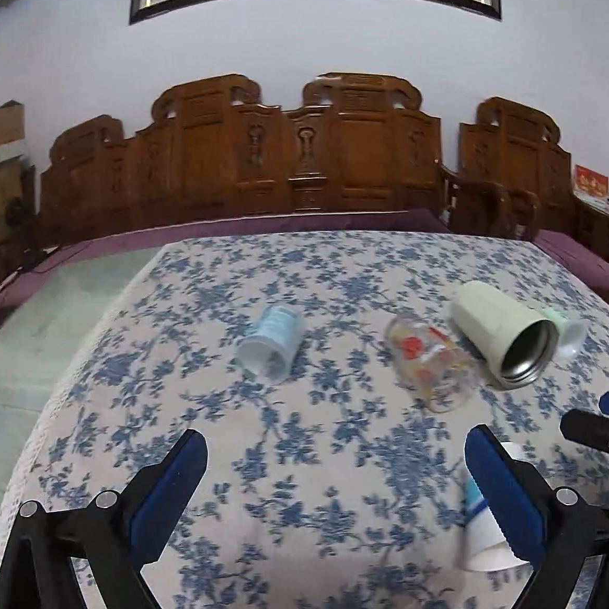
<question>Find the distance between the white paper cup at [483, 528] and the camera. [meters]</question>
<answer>~0.191 meters</answer>
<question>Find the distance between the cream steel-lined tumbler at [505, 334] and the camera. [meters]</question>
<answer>~0.299 meters</answer>
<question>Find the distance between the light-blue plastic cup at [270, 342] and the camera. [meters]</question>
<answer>~0.312 meters</answer>
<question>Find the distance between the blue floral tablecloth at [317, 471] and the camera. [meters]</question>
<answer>~0.254 meters</answer>
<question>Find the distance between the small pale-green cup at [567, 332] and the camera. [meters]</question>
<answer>~0.353 meters</answer>
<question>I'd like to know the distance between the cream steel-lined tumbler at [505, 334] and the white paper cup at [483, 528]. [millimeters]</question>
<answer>~192 millimeters</answer>
